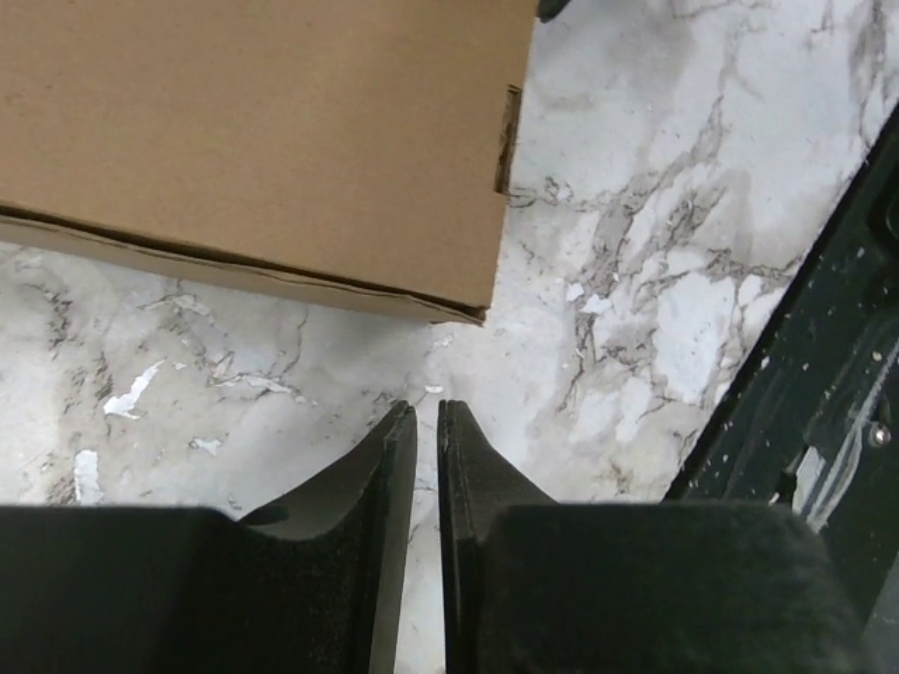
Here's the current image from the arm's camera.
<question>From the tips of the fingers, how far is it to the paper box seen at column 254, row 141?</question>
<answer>3.1 in</answer>
